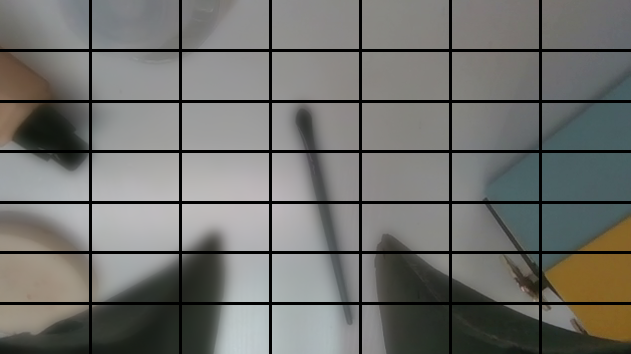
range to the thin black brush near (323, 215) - 26.3 centimetres
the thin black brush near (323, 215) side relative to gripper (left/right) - right
